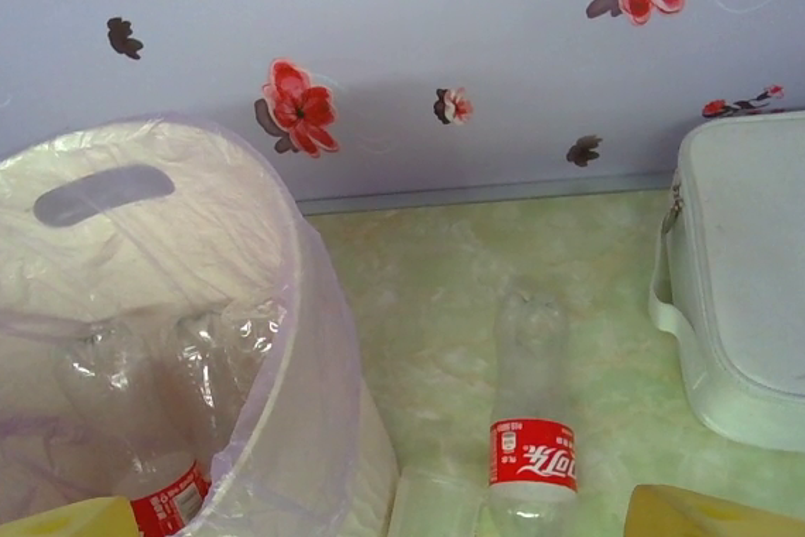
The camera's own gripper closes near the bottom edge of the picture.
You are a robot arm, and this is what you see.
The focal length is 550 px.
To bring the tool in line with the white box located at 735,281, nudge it right.
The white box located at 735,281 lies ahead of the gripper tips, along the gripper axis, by 28.3 centimeters.
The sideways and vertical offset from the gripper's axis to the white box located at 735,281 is 25.4 centimeters right and 7.4 centimeters down.
